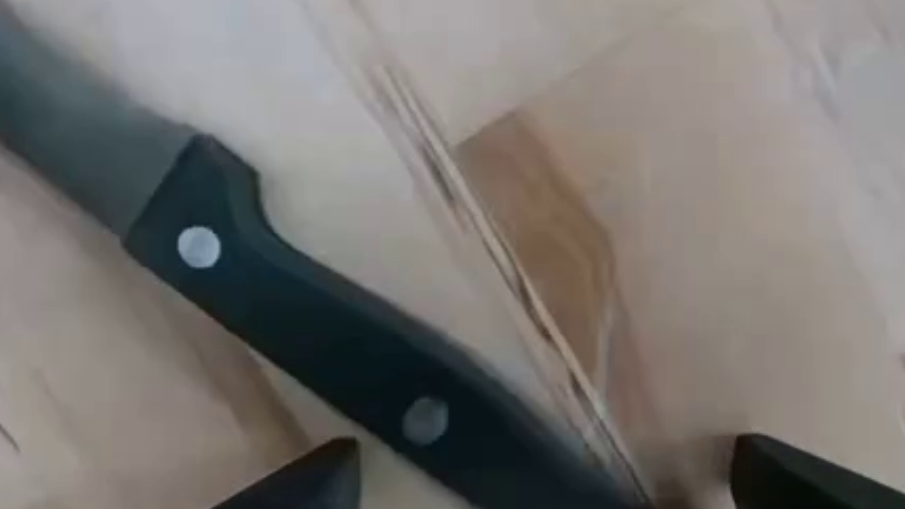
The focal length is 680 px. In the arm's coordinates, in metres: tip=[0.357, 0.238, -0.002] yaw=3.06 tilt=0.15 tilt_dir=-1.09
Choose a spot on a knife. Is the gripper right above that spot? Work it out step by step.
Knife: pixel (419, 419)
Spot straight below the gripper: (563, 458)
Offset right in the image ≈ -0.021 m
Offset up in the image ≈ 0.009 m
Image right, in the arm's axes = (cos(yaw), sin(yaw)) = (cos(3.06), sin(3.06)) = (-0.997, 0.082)
Image up, in the arm's axes = (-sin(yaw), cos(yaw)) = (-0.082, -0.997)
Move = offset right × image right + offset up × image up = -0.021 × (-0.997, 0.082) + 0.009 × (-0.082, -0.997) = (0.020, -0.011) m
Target = tip + move = (0.357, 0.238) + (0.020, -0.011) = (0.377, 0.227) m
Length of the move = √(0.020² + (-0.011)²) = 0.023 m
Lined up (within 0.02 m)? 0.023 ≥ 0.02, so no
